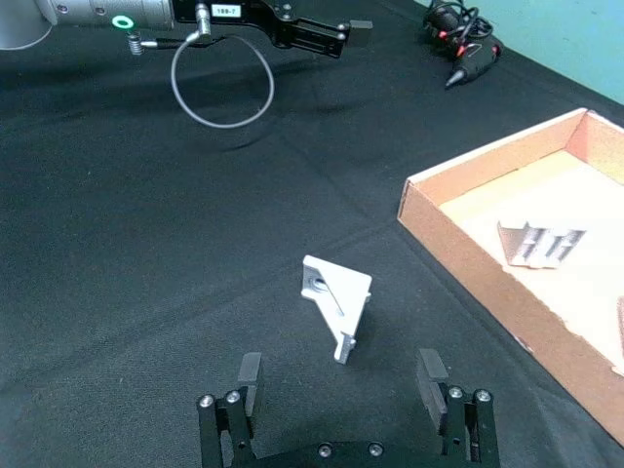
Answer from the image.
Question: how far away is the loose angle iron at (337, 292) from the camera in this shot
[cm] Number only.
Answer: 20.4

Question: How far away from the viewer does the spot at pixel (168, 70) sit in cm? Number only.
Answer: 42.5

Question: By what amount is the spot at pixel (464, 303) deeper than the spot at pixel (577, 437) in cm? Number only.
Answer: 4.9

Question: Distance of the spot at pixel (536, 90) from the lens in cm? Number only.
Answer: 43.2

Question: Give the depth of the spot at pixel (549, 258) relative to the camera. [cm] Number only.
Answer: 25.3

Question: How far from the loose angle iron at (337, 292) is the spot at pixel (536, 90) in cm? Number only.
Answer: 38.5

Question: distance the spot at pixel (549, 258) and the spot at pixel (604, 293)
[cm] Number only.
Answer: 4.2

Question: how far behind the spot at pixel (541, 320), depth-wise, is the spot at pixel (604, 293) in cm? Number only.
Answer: 4.5

